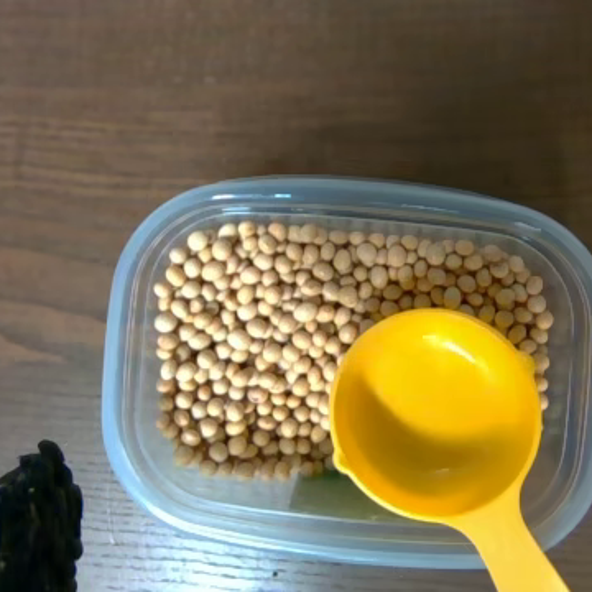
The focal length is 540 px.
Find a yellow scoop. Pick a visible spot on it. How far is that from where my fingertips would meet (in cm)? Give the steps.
Where the fingertips would meet: at (324, 489), depth ≈ 9.5 cm
Yellow scoop: at (434, 397), depth ≈ 17.6 cm
Forward = object depth - fingertip depth = 17.6 - 9.5 = 8.1 cm
Right of the fingertips ≈ 3.6 cm
Down from the fingertips ≈ -0.1 cm
Distance = sqrt(forward^2 + right^2 + down^2) = sqrt(8.1^2 + 3.6^2 + (-0.1)^2) = 8.9 cm
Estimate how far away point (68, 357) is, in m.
0.247
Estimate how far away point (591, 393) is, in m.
0.168
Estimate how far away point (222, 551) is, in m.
0.243
